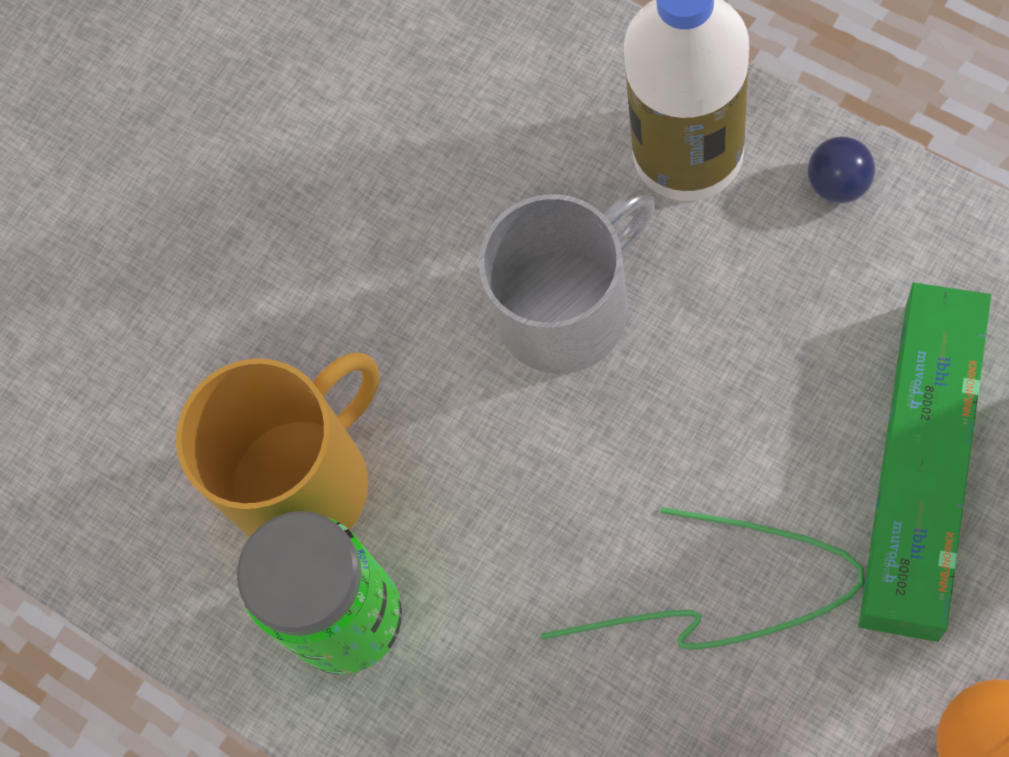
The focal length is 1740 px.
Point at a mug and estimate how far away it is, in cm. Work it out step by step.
Location: (276, 442)
Edges: (177, 452), (353, 441)
Size in the image = √((353 - 177)² + (452 - 441)²) = 176 px
Actual size ≈ 10.2 cm
Distance from the camera = focal length · actual size / size in the image = 1740 · 10.2 / 176 = 100.8 cm
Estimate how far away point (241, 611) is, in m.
1.01
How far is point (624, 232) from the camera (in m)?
1.03
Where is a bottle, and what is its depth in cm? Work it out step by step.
Location: (687, 95)
Edges: (628, 100), (746, 100)
Size in the image = 746 - 628 = 118 px
Actual size ≈ 6.6 cm
Distance from the camera = focal length · actual size / size in the image = 1740 · 6.6 / 118 = 97.3 cm
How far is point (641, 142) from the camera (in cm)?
101.8
